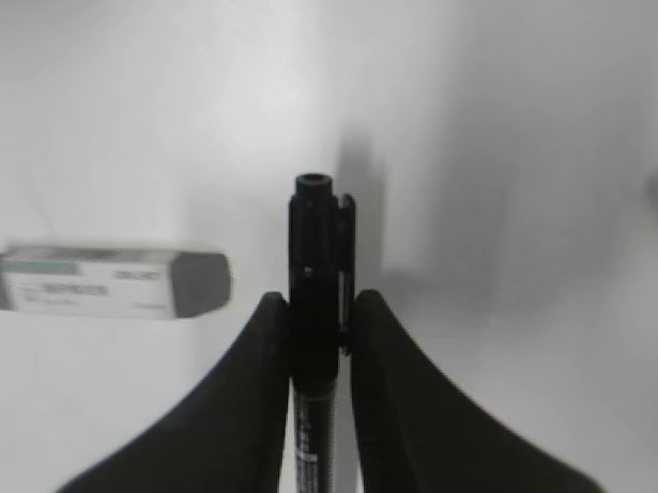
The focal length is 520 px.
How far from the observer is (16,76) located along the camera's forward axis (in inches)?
4.95

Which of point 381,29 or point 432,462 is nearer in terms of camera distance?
point 432,462

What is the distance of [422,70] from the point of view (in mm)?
118

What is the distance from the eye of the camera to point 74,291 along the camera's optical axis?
0.457ft

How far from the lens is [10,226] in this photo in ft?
0.471

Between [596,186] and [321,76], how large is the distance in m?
0.071

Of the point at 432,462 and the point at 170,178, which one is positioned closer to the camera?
the point at 432,462

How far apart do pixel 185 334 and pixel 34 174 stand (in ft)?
0.192

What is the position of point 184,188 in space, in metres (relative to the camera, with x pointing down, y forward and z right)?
(-0.015, 0.135, -0.037)

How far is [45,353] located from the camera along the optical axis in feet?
0.523

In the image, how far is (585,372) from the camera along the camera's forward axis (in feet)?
0.484

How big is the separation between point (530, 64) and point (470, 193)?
32 mm

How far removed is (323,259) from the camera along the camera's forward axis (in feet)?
0.340

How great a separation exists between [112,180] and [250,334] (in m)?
0.065

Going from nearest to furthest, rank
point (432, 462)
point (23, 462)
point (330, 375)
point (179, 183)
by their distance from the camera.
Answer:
1. point (432, 462)
2. point (330, 375)
3. point (179, 183)
4. point (23, 462)

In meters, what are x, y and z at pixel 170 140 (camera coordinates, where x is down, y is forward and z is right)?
(-0.026, 0.130, -0.039)

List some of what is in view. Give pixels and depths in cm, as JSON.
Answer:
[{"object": "grey eraser", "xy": [107, 281], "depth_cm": 13.7}, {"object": "black pen", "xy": [314, 228], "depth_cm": 10.1}]

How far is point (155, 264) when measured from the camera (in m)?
0.135
